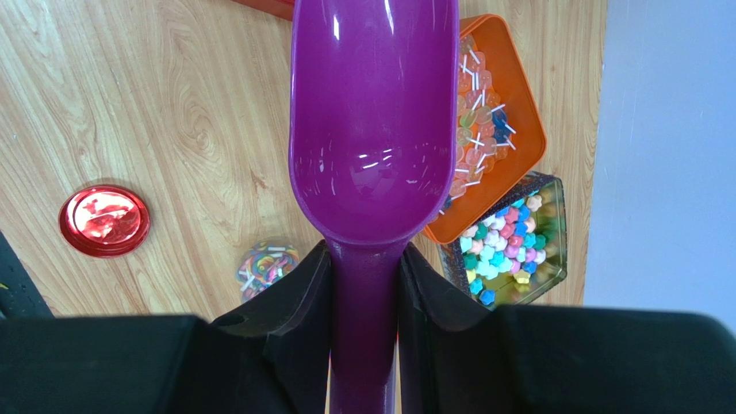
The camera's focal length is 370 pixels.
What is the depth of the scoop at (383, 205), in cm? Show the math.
Actual size ≈ 4.5 cm
Opposite edges: (299, 204), (439, 207)
Size in pixels = √((439 − 299)² + (207 − 204)²) = 140 px
Depth = focal length × actual size ÷ size in pixels = 370 × 4.5 ÷ 140 = 11.9 cm
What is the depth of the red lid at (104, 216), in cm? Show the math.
Actual size ≈ 6.3 cm
Opposite edges: (104, 185), (104, 257)
Size in pixels = 257 − 185 = 72 px
Depth = focal length × actual size ÷ size in pixels = 370 × 6.3 ÷ 72 = 32.4 cm
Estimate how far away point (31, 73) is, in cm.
27.4
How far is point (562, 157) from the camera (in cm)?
54.3
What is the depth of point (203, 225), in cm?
35.8
